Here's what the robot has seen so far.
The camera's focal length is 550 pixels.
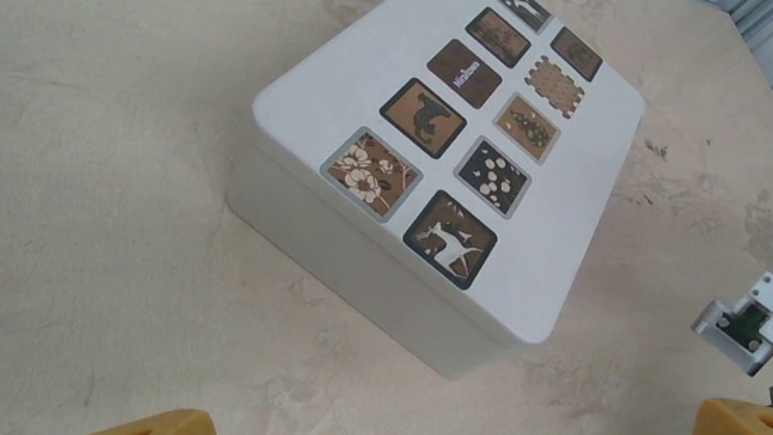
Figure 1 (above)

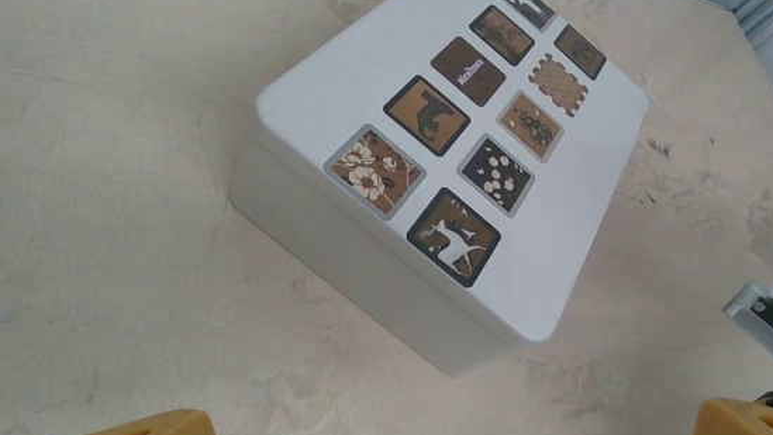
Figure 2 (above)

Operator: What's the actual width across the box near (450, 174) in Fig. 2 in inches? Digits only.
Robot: 7.0
